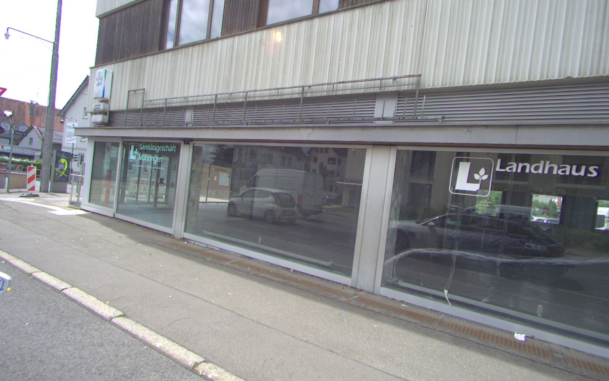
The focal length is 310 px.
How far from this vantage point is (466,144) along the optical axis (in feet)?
13.4

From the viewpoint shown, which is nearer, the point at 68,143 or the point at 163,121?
the point at 163,121

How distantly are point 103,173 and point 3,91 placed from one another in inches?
243

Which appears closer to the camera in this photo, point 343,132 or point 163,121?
point 343,132

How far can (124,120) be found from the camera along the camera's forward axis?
29.8 ft

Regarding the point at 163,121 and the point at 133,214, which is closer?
the point at 163,121

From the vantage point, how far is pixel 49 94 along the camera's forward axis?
61.2 feet

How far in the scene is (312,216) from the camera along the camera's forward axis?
11775mm

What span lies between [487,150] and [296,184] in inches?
323

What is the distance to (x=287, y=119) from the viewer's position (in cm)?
598

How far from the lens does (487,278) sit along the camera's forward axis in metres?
6.50

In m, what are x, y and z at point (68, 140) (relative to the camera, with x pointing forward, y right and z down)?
(41.26, -31.24, -7.39)

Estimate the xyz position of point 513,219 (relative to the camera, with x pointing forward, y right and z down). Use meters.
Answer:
(12.94, 8.59, 0.82)

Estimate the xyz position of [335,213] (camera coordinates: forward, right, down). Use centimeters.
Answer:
(1157, 111, 52)

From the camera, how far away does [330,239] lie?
9.42 meters

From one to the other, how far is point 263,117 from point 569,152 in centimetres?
487

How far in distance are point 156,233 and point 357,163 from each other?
22.7 feet

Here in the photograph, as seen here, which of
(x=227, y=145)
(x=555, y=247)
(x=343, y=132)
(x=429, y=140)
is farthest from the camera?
(x=555, y=247)

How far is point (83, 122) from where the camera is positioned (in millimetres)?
40252

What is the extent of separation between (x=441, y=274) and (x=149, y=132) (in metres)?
7.54

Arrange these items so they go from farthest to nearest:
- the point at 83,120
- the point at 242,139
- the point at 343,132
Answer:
1. the point at 83,120
2. the point at 242,139
3. the point at 343,132

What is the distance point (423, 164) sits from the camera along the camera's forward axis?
45.4 feet

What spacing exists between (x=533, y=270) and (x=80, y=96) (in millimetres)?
50008
